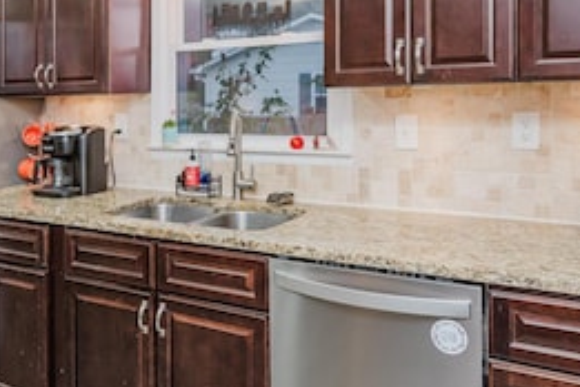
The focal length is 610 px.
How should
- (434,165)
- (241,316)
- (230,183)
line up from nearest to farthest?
1. (241,316)
2. (434,165)
3. (230,183)

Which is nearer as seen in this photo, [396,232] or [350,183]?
[396,232]

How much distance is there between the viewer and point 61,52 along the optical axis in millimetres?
2892

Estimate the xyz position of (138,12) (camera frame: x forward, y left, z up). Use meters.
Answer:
(2.92, 0.75, 0.90)

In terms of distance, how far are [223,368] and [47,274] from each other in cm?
90

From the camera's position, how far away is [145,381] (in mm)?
2297

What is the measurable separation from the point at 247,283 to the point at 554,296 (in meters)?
0.91

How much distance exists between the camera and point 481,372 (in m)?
1.71

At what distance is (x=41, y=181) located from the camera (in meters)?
3.07

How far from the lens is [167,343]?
2.22 meters

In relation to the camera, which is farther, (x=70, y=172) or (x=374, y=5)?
(x=70, y=172)

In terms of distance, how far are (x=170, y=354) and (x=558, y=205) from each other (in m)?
1.46

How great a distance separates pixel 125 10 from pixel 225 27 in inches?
19.2

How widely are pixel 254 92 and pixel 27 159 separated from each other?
1.33 metres

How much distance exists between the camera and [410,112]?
2453 millimetres

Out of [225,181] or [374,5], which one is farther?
[225,181]

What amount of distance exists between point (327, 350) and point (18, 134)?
86.4 inches

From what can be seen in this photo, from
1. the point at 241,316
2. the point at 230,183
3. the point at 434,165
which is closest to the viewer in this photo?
the point at 241,316

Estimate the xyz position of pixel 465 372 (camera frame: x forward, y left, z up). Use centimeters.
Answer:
(172, -46, -46)

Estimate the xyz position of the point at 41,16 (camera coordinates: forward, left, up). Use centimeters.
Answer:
(293, 125, 89)

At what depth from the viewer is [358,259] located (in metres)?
1.83

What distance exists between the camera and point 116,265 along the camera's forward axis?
7.58 ft

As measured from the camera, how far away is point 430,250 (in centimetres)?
186
